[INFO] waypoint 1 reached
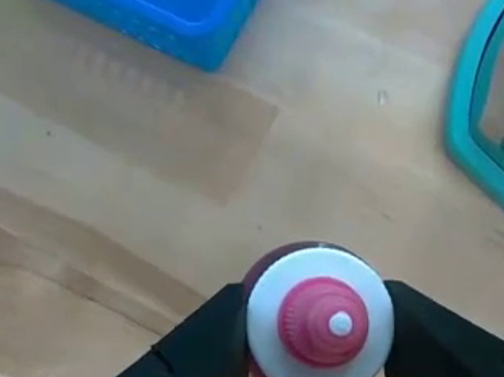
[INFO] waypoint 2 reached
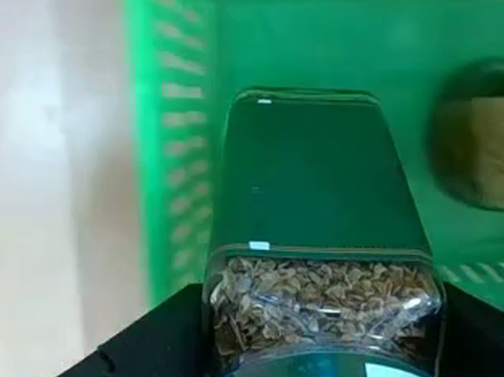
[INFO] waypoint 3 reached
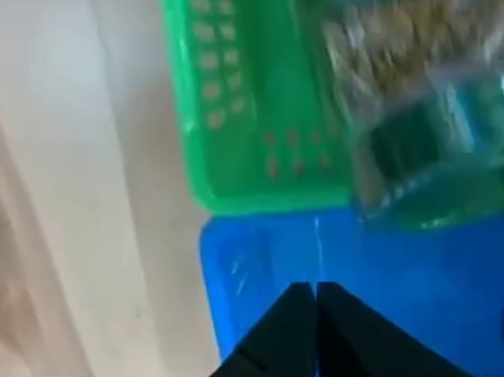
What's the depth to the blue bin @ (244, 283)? 15.3 cm
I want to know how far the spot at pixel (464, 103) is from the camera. 8.2 cm
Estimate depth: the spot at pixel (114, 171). 18.6 cm
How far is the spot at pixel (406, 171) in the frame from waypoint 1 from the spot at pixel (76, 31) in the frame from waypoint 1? 13.9 cm
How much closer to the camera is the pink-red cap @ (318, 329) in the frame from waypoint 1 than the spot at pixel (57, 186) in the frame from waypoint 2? 8.3 cm
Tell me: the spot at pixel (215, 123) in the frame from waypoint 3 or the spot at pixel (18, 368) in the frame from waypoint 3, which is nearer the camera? The spot at pixel (215, 123) in the frame from waypoint 3
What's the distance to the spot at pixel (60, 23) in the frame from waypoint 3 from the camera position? 17.2 cm
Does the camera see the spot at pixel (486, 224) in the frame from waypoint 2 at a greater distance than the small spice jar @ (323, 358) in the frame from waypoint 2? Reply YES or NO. YES
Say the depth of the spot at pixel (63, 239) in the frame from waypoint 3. 19.3 cm
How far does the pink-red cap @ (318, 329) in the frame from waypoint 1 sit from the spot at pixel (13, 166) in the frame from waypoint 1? 15.4 cm
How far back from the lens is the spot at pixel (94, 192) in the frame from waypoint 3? 18.8 cm
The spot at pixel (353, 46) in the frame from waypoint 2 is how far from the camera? 16.7 cm
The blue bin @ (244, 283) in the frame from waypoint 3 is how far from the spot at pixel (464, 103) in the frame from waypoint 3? 9.0 cm
